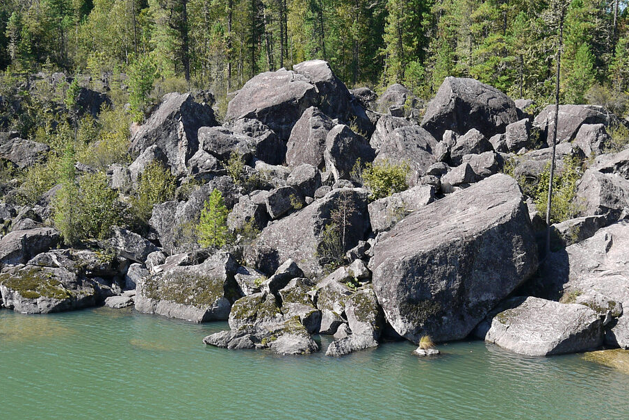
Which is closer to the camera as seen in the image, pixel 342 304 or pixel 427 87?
pixel 342 304

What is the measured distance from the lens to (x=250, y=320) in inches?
1399

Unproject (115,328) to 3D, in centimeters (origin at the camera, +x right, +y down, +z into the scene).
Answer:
(-1197, 717, 3762)

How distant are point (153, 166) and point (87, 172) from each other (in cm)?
725

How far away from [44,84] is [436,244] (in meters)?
59.4

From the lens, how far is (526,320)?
32.7 metres

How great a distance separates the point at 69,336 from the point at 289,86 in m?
33.2

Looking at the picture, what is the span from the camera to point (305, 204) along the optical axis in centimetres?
4839

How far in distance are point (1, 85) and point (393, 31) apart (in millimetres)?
44758

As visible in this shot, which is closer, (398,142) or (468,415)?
(468,415)

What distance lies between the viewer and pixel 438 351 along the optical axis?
105ft

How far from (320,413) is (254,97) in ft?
139

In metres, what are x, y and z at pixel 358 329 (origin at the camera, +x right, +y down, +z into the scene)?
(2.43, 6.58, 34.16)

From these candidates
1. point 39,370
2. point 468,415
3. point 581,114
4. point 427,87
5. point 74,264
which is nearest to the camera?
point 468,415

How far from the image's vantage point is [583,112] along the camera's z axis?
176 ft

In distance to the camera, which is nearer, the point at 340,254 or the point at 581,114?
the point at 340,254

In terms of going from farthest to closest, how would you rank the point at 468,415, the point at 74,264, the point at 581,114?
the point at 581,114
the point at 74,264
the point at 468,415

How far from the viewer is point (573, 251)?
36838 mm

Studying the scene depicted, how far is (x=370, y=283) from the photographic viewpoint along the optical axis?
37312 millimetres

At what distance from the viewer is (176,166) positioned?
187ft

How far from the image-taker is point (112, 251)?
1875 inches

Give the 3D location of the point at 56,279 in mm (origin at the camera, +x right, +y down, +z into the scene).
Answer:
(-17826, 4877, 43452)

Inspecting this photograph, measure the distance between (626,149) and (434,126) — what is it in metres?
16.0
